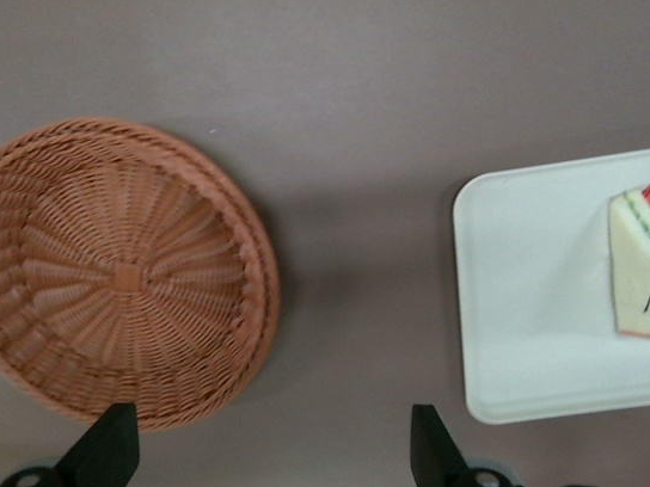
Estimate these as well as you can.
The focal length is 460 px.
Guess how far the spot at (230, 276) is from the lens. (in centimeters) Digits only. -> 44.1
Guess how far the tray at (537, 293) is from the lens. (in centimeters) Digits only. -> 46.0
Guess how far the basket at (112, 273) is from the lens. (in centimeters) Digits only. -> 44.2
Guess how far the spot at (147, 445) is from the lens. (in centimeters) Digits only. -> 50.5
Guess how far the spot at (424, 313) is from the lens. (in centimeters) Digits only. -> 46.6
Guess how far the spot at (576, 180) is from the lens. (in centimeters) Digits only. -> 43.3
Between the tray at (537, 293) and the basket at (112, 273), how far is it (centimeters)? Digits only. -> 41.6
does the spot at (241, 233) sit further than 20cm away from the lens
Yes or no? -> Yes.
